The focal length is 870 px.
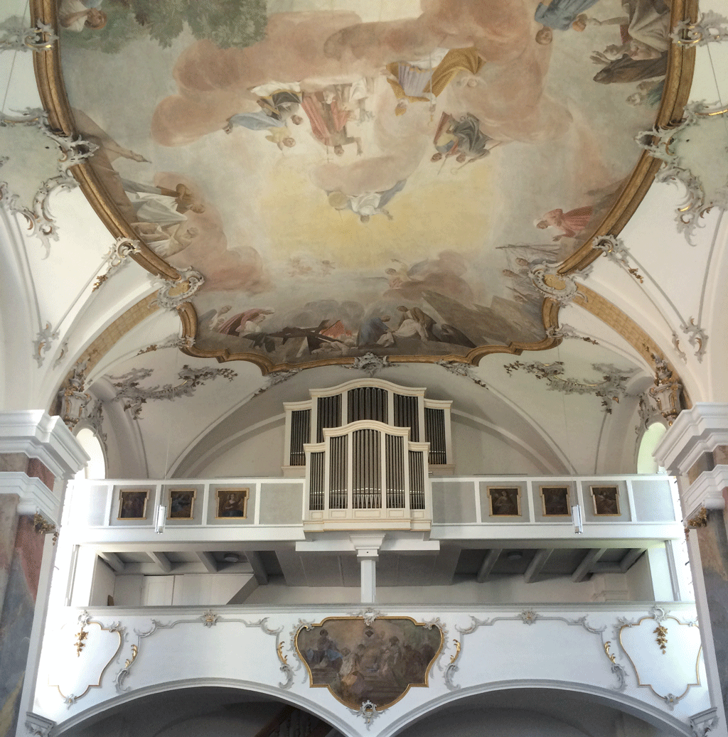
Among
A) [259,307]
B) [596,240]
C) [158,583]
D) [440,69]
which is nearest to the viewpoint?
[440,69]

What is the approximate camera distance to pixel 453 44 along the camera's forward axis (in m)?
10.5

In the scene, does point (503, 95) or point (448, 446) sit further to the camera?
point (448, 446)

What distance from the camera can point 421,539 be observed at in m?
16.1

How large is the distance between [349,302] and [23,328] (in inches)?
227

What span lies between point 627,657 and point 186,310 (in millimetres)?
9432

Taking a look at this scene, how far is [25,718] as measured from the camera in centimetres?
1213

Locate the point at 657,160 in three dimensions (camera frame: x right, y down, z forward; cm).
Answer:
(387, -274, 1145)

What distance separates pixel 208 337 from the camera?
16.3m

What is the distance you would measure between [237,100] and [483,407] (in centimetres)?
980

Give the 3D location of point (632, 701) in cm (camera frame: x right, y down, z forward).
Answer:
(432, 536, 1397)

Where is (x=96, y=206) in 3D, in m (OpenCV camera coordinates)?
(-3.77, -2.28, 12.23)

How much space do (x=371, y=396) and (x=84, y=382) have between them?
6352 millimetres

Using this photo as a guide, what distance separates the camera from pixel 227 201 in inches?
502

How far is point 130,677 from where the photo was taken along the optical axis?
47.5 feet

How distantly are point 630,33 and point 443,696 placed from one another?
1030 centimetres

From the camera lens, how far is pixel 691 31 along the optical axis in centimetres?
966

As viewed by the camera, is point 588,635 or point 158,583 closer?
point 588,635

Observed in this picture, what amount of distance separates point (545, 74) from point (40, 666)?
12143 mm

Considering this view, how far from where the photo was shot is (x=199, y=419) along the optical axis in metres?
18.7

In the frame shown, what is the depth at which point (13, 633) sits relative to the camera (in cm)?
1159

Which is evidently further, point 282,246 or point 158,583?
point 158,583

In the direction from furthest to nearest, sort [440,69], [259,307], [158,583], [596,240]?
[158,583] > [259,307] > [596,240] > [440,69]
